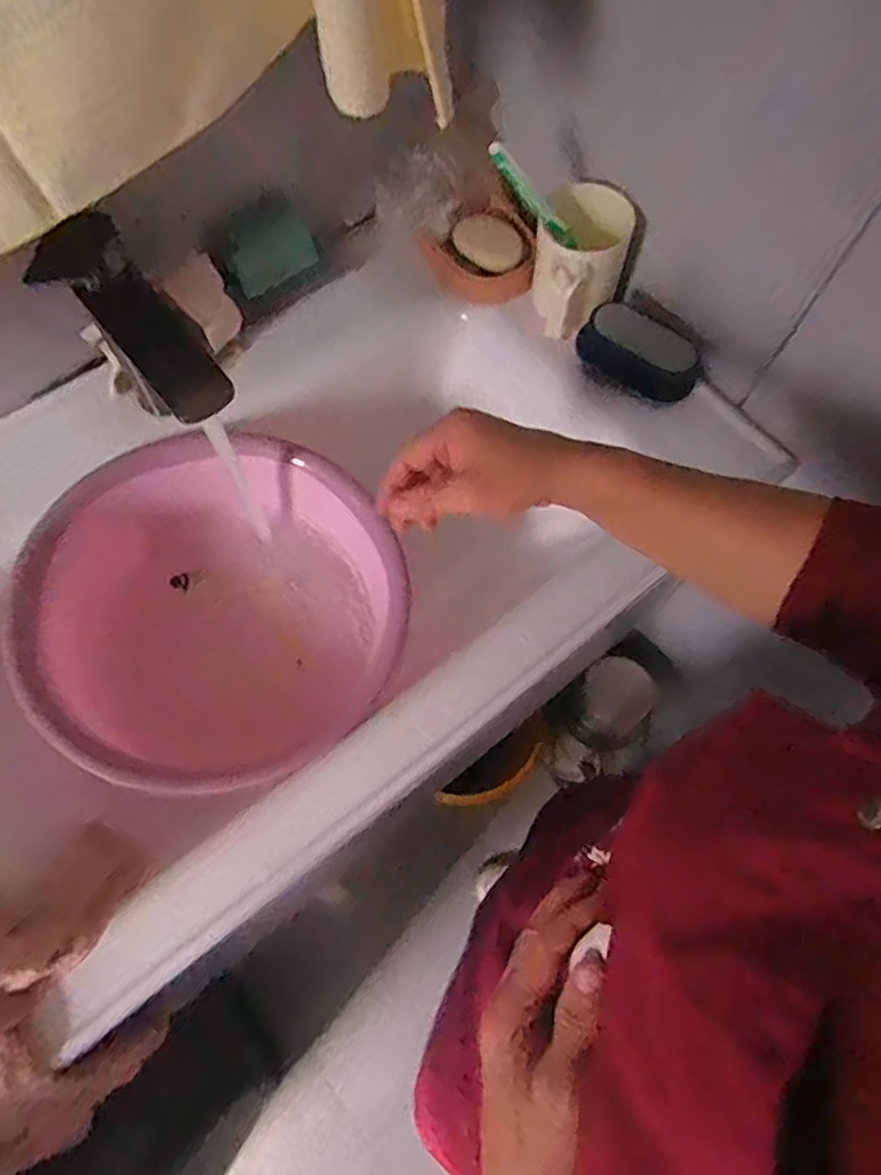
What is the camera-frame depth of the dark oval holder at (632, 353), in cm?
59.3
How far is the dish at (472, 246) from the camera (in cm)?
64.1
